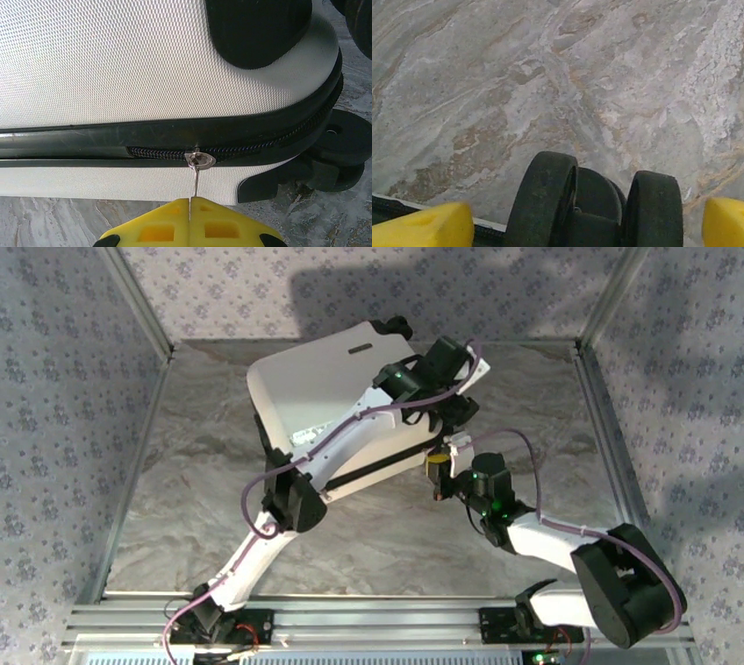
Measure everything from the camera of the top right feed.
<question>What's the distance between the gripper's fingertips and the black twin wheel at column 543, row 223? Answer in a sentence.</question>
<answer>The straight-line distance between the gripper tips and the black twin wheel at column 543, row 223 is 0.016 m.</answer>
